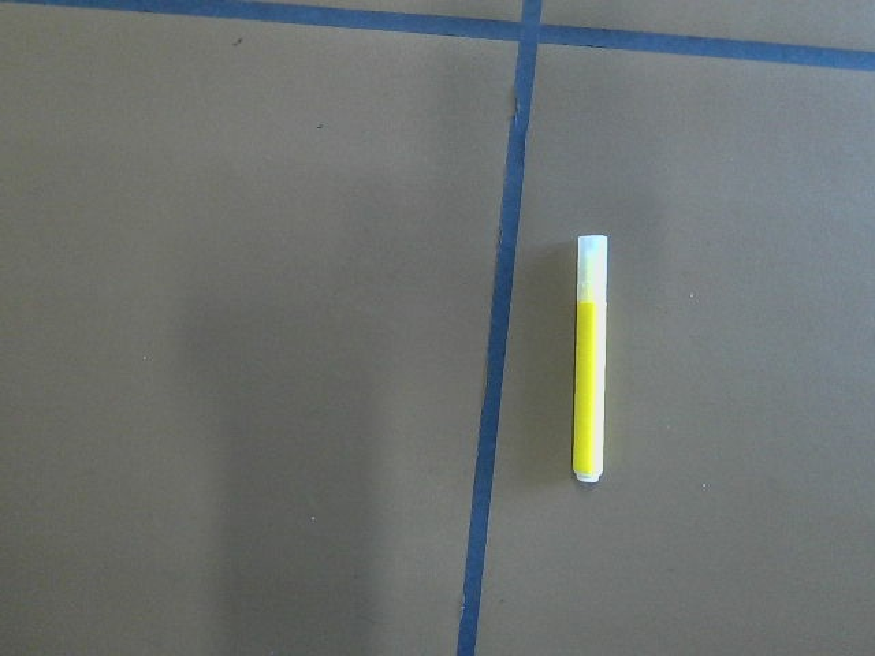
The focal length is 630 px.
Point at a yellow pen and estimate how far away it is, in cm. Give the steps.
Location: (588, 458)
Opposite edges: (587, 481), (592, 235)
Size in pixels = √((592 − 587)² + (481 − 235)²) = 246 px
Real size ≈ 13.2 cm
Depth = focal length × real size ÷ size in pixels = 630 × 13.2 ÷ 246 = 33.8 cm
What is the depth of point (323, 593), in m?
0.36
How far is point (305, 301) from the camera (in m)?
0.35
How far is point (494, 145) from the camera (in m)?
0.35
